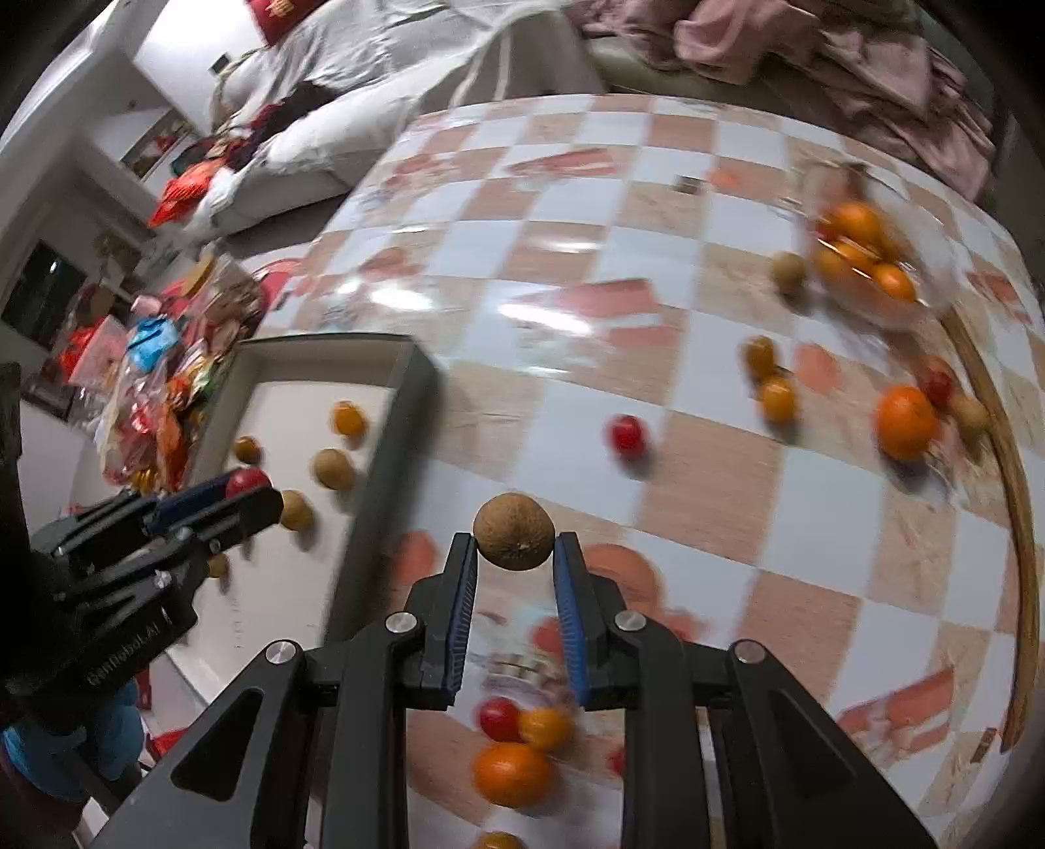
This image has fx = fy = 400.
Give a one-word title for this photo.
Sorting
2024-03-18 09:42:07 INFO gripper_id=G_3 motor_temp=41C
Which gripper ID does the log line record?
G_3
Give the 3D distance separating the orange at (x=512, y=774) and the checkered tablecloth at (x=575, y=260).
28.5 centimeters.
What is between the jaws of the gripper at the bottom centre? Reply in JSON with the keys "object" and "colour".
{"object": "small round fruit", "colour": "brown"}
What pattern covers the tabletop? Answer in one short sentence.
It has a checked pattern of pale and brownish squares.
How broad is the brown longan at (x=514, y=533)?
2.6 centimeters.
